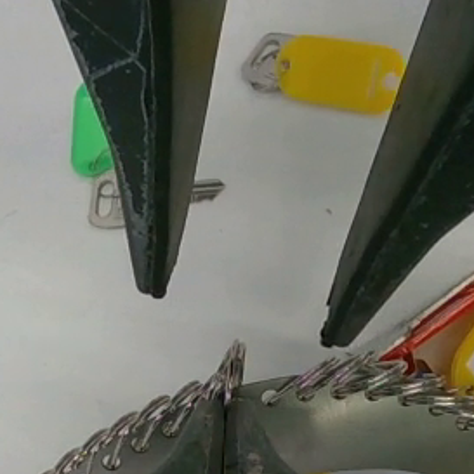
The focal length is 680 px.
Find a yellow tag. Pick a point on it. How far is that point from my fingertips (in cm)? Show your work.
Where the fingertips would meet: at (225, 412), depth ≈ 14.9 cm
Yellow tag: at (355, 75), depth ≈ 23.1 cm
Forward = object depth - fingertip depth = 23.1 - 14.9 = 8.2 cm
Right of the fingertips ≈ 4.3 cm
Down from the fingertips ≈ -10.5 cm
Straight-line distance = sqrt(forward^2 + right^2 + down^2) = sqrt(8.2^2 + 4.3^2 + (-10.5)^2) = 14.0 cm
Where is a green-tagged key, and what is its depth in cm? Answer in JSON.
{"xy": [92, 160], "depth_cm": 26.0}
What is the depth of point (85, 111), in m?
0.27
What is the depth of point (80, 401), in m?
0.23
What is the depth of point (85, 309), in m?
0.24
